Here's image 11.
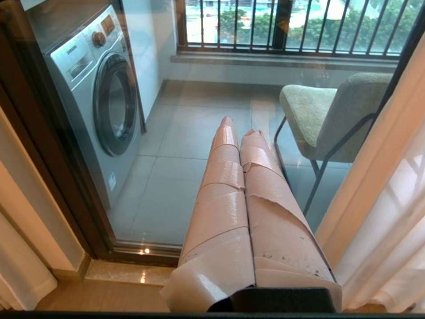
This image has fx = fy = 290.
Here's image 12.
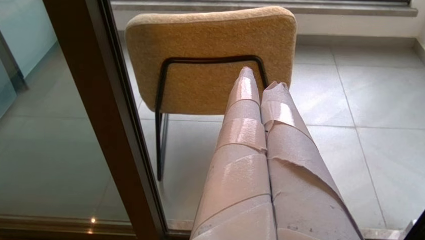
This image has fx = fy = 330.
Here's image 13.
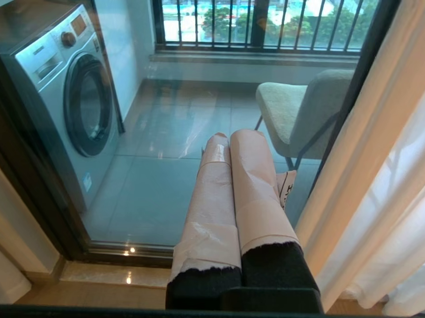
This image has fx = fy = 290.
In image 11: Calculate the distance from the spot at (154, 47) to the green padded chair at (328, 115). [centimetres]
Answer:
About 48.0 centimeters
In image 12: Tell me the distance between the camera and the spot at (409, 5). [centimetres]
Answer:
About 208.3 centimeters
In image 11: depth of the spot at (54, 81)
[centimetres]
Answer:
About 78.5 centimeters
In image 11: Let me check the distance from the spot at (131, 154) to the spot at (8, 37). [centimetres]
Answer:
About 45.5 centimeters
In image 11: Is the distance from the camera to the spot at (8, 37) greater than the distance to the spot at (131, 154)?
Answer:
No
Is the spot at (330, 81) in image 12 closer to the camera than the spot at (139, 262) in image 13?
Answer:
No
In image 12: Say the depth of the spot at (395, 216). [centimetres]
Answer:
About 138.3 centimeters
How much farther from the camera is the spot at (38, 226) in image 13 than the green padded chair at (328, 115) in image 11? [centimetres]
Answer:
32.1 centimeters
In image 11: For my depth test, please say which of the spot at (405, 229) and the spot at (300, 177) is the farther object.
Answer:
The spot at (300, 177)
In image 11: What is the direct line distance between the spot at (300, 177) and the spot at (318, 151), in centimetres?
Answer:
About 12.5 centimeters
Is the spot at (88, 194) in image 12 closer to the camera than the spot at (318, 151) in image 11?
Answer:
No
